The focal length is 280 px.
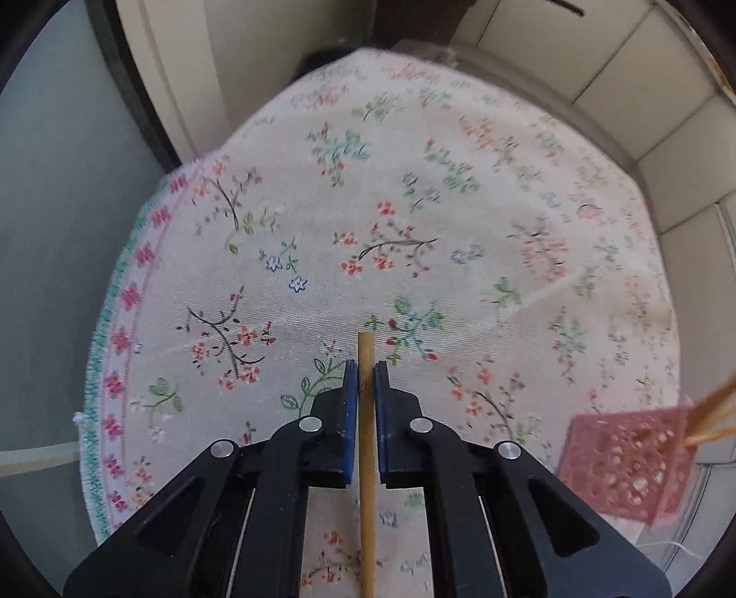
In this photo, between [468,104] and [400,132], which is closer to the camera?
[400,132]

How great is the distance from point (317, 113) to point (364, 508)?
0.256 meters

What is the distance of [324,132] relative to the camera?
17.7 centimetres

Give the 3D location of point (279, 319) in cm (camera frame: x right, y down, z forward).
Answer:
(-4.7, 1.0, 14.6)

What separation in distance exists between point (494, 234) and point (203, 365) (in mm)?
197

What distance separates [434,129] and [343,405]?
206 millimetres

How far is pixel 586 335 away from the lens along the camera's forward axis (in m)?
0.174

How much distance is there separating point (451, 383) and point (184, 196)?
20.7cm

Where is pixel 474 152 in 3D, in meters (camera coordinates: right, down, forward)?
(0.084, -0.116, 0.190)

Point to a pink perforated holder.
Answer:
(626, 469)

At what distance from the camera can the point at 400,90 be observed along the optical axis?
19.8 centimetres

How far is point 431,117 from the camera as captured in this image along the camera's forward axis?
0.632ft

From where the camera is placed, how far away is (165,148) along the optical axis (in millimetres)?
162

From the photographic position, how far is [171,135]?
6.10 inches

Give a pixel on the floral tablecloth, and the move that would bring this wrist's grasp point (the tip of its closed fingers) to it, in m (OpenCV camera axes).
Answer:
[322, 221], offset (-0.027, -0.082, 0.032)

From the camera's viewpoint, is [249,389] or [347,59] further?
[347,59]

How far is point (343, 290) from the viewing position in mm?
155

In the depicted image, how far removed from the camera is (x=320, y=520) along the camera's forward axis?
12.1cm

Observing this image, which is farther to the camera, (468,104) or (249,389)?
(468,104)

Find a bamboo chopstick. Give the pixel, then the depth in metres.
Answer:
(367, 442), 0.117 metres
